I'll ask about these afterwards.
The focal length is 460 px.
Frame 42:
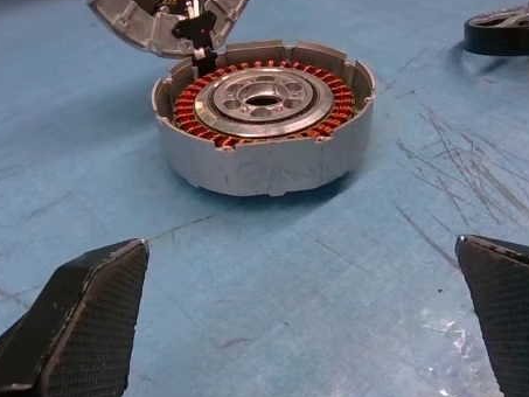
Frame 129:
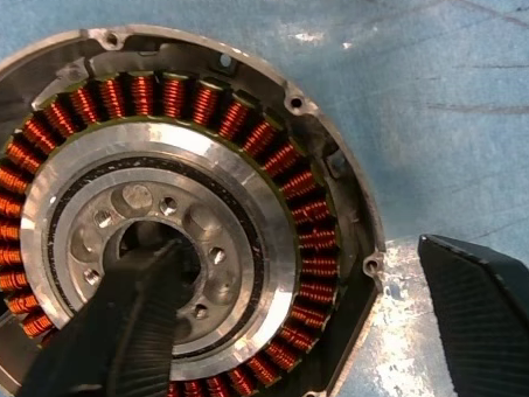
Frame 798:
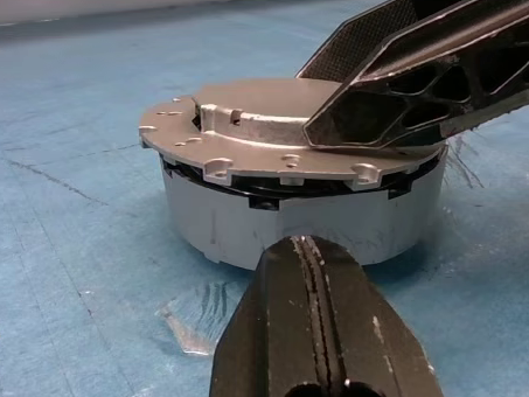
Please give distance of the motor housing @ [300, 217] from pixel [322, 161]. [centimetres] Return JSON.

{"answer_cm": 1.7}

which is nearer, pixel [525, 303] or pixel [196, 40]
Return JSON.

{"answer": "pixel [525, 303]"}

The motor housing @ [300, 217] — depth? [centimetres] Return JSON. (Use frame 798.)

{"answer_cm": 12.3}

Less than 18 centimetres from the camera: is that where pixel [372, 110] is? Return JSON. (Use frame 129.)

{"answer": true}

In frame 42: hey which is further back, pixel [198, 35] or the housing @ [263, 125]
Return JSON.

{"answer": "pixel [198, 35]"}

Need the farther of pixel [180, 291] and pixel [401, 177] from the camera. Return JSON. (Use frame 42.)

{"answer": "pixel [401, 177]"}

